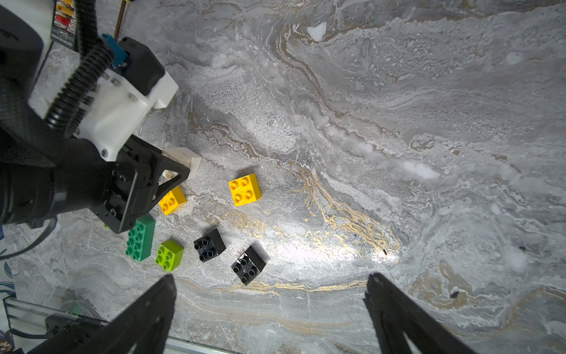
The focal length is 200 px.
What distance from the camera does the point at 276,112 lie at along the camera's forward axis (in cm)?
25.0

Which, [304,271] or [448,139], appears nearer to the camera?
[448,139]

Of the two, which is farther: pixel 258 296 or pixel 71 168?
pixel 258 296

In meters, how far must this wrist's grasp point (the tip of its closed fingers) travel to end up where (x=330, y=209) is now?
0.159

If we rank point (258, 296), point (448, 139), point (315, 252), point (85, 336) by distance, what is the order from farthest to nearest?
1. point (85, 336)
2. point (258, 296)
3. point (315, 252)
4. point (448, 139)

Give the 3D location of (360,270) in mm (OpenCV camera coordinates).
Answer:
(102, 107, 235)

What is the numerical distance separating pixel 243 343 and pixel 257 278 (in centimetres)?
10.3

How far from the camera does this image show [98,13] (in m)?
0.330

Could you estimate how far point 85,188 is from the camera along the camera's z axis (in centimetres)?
17.3

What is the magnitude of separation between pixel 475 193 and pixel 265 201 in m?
0.223

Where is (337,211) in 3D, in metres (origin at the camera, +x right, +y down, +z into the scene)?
(0.076, 0.043, 0.237)

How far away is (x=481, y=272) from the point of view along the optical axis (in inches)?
7.78

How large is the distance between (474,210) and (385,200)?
0.079 m

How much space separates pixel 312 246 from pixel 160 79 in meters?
0.247

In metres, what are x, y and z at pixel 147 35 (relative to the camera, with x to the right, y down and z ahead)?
(-0.195, -0.197, 0.303)

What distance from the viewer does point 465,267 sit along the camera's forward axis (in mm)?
202

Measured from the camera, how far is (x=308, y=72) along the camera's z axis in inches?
9.17

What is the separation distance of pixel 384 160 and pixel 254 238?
7.39 inches

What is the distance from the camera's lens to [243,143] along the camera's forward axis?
0.879ft

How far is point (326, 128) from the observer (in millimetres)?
232

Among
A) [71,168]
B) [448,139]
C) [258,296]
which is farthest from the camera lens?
[258,296]

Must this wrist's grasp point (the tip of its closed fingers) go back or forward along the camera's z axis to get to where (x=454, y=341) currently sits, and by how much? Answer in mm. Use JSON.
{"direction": "back", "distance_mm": 37}

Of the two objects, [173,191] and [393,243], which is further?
[173,191]

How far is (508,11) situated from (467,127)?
95 mm

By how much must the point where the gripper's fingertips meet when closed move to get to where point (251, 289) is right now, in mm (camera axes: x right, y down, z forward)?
(-33, 105, 189)

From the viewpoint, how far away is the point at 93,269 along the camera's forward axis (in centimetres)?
39.3

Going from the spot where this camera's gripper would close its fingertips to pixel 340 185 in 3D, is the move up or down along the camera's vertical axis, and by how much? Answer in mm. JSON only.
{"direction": "up", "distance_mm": 37}
